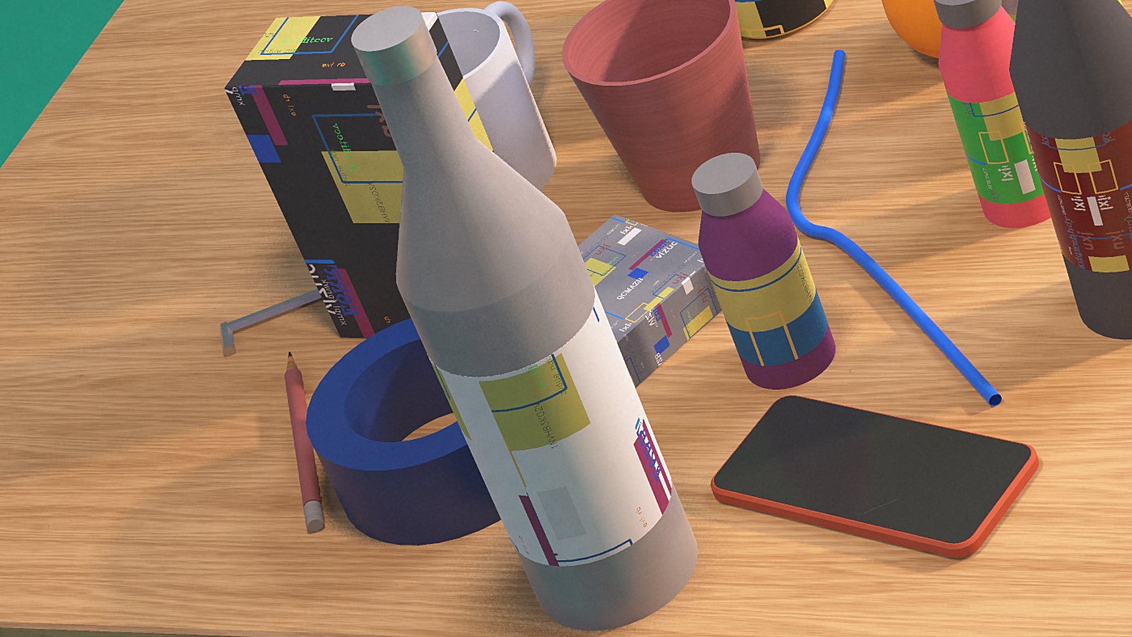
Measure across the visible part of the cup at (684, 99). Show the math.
True size ≈ 7.9 cm
Edges: (593, 114), (749, 89)
Size in the image = √((749 - 593)² + (114 - 89)²) = 158 px
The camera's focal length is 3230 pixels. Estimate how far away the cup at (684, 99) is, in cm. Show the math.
Depth = focal length · true size / size in the image = 3230 · 7.9 / 158 = 161.5 cm
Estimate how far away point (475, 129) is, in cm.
159.4
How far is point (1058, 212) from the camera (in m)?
1.435
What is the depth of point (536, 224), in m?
1.321
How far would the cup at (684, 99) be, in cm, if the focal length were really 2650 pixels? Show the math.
Depth = focal length · true size / size in the image = 2650 · 7.9 / 158 = 132.5 cm
